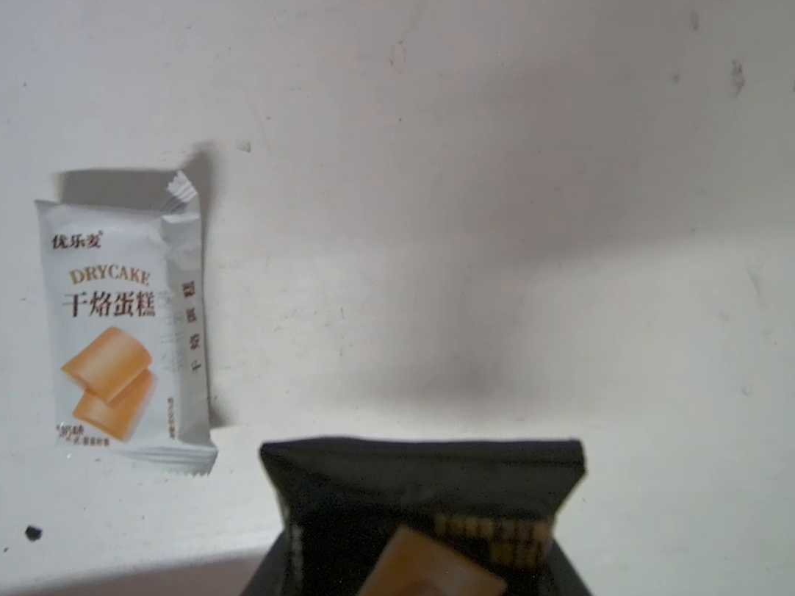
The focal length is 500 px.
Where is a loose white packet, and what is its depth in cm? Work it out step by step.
Position in the image: (126, 323)
Edge pixels: (48, 328), (204, 318)
Apparent span = sqrt((204 - 48)^2 + (328 - 318)^2) = 156 px
Physical span: about 4.7 cm
Distance = focal length * physical span / apparent span = 500 * 4.7 / 156 = 15.1 cm
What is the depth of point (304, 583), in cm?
7.5
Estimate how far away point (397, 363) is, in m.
0.158
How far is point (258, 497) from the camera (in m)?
0.169
